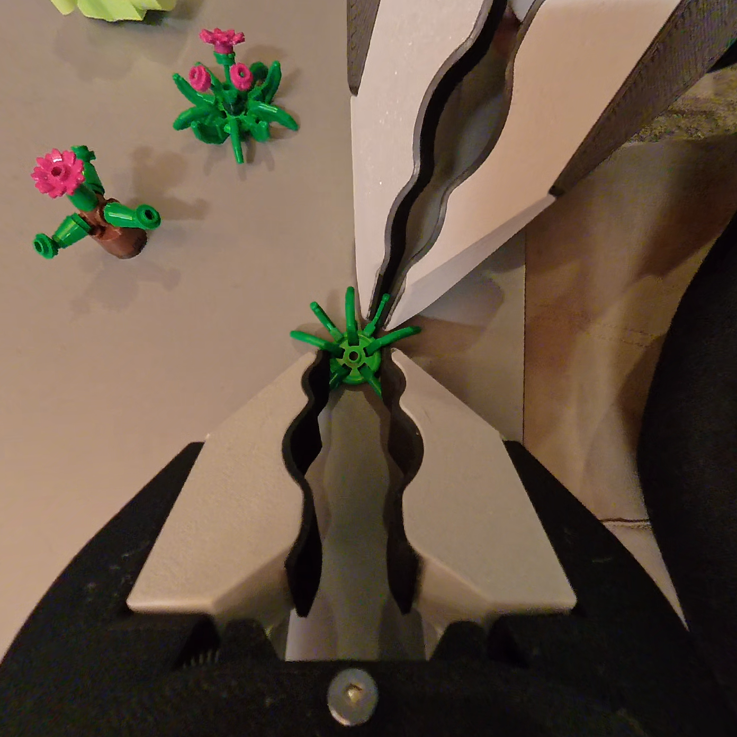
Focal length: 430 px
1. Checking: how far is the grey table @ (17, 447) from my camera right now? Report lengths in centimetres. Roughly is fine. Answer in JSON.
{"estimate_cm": 15}
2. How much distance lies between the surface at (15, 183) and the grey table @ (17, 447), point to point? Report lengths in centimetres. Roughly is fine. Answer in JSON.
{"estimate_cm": 10}
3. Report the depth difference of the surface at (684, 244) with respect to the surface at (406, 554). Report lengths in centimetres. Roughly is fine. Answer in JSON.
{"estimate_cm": 12}
